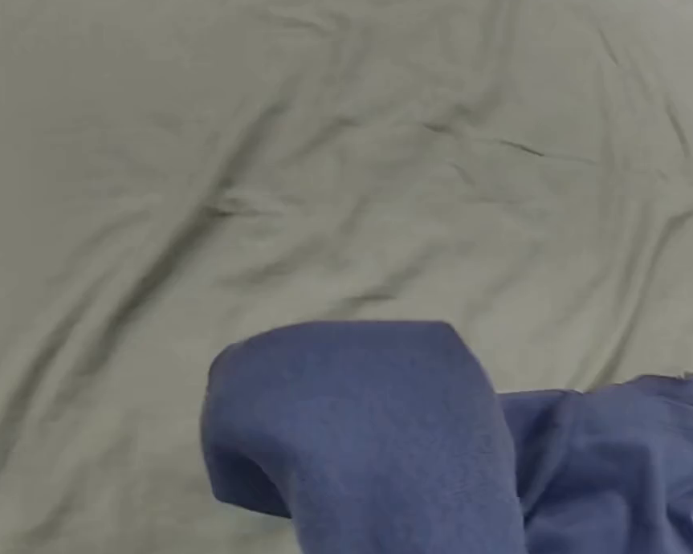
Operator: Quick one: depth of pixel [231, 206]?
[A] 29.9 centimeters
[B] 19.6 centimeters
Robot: A
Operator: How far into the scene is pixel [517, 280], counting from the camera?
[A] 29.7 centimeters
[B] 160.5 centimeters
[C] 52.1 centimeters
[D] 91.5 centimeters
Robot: A
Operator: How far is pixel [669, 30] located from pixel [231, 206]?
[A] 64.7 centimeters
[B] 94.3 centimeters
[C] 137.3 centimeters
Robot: A
